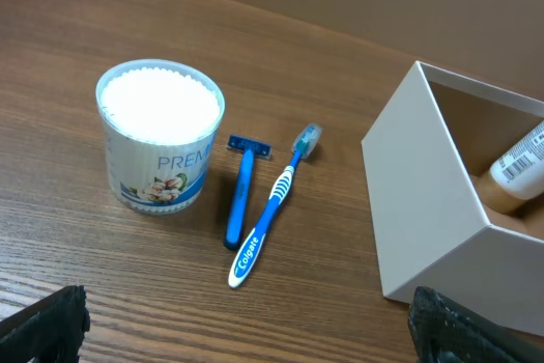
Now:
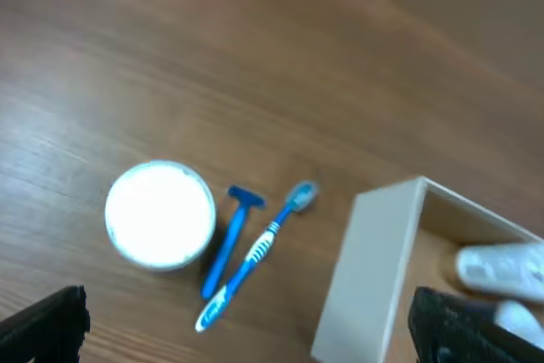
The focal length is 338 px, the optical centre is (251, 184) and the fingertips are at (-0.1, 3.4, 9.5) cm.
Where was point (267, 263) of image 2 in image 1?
[292, 206]
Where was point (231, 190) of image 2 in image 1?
[232, 140]
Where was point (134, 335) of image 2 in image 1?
[145, 304]
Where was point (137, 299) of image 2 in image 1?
[143, 258]
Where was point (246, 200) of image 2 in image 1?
[250, 147]
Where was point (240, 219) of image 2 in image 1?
[249, 167]
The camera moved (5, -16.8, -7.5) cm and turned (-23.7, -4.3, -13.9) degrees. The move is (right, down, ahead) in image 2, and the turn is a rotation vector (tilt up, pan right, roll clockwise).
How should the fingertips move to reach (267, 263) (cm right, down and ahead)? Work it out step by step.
Same point in image 1: (292, 206)
Lens distortion: small
Without the rotation = (292, 206) rotated by (23.7, 4.3, 13.9) degrees = (332, 76)
Disparity in y = 76 − 263 = -187 px
Pixels from centre = 76 − 184 = -108 px
Depth = (focal length × move down − pixels from centre × move ahead) / disparity = (338 × (-16.8) − (-108) × (-7.5)) / (-187) = (-5678.4 − 810) / (-187) = -6488.4 / (-187) = 34.7 cm
Right of the camera = (x − centre x) × depth / focal length = (267 − 251) × 34.7 / 338 = 1.6 cm
Down from the camera = (y − centre y) × depth / focal length = (263 − 184) × 34.7 / 338 = 8.1 cm
From the fingertips = (right, down, depth) − fingertips = (1.6, 8.1, 34.7) − (-0.1, 3.4, 9.5) = (1.7, 4.7, 25.2) cm
If I closed now, would that point be between the fingertips? no
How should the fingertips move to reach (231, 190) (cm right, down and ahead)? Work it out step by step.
Same point in image 1: (232, 140)
Lens distortion: small
Without the rotation = (232, 140) rotated by (23.7, 4.3, 13.9) degrees = (288, -19)
Disparity in y = -19 − 190 = -209 px
Pixels from centre = -19 − 184 = -203 px
Depth = (focal length × move down − pixels from centre × move ahead) / disparity = (338 × (-16.8) − (-203) × (-7.5)) / (-209) = (-5678.4 − 1522.5) / (-209) = -7200.9 / (-209) = 34.5 cm
Right of the camera = (x − centre x) × depth / focal length = (231 − 251) × 34.5 / 338 = -2.0 cm
Down from the camera = (y − centre y) × depth / focal length = (190 − 184) × 34.5 / 338 = 0.6 cm
From the fingertips = (right, down, depth) − fingertips = (-2.0, 0.6, 34.5) − (-0.1, 3.4, 9.5) = (-1.9, -2.8, 25.0) cm
If I closed now, would that point be between the fingertips? no
